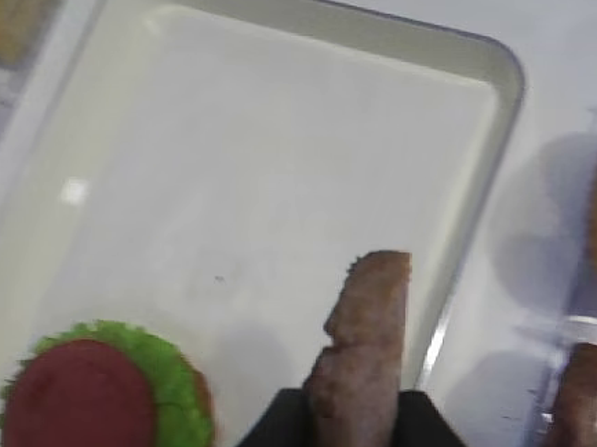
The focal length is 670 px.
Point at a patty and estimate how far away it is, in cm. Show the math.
Position in the image: (79, 407)
Endpoints: (3, 427), (155, 427)
Size in pixels = 155 - 3 = 152 px
Real size ≈ 7.6 cm
Depth = focal length · real size / size in pixels = 670 · 7.6 / 152 = 33.5 cm
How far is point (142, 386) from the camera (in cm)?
33.0
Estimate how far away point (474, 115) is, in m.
0.354
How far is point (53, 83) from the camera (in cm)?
42.0
